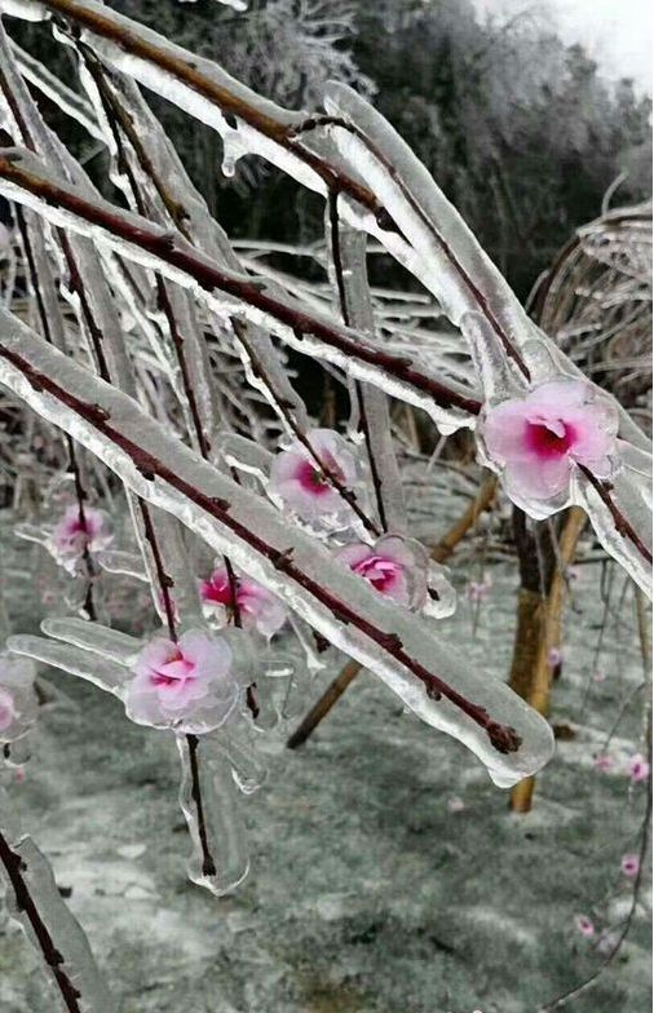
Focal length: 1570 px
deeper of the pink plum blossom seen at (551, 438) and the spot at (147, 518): The spot at (147, 518).
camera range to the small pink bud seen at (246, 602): 44 centimeters.
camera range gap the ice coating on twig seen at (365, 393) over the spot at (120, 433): 8 centimeters.
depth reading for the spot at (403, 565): 39 centimeters.
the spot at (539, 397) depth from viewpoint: 33 centimeters.
